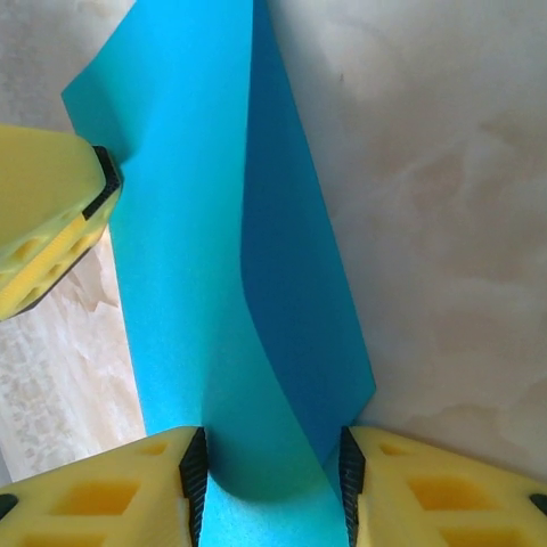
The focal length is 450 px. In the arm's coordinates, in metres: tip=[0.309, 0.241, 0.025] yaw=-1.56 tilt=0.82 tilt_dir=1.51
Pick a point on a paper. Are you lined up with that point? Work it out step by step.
Paper: pixel (246, 348)
Going straight down, the gripper lands at: (291, 436)
Error right in the picture: about -0.015 m
Error up in the picture: about 0.016 m
Picture right, in the arm's axes = (cos(yaw), sin(yaw)) = (cos(-1.56), sin(-1.56)) = (0.011, -1.000)
Picture up, in the arm's axes = (-sin(yaw), cos(yaw)) = (1.000, 0.011)
Move = error right * picture right + error up * picture up = -0.015 * (0.011, -1.000) + 0.016 * (1.000, 0.011) = (0.016, 0.015) m
Goal = tip + move = (0.309, 0.241) + (0.016, 0.015) = (0.325, 0.256) m
Length of the move = sqrt(0.016^2 + 0.015^2) = 0.022 m
Lined up (within 0.02 m)? 0.022 >= 0.02, so no
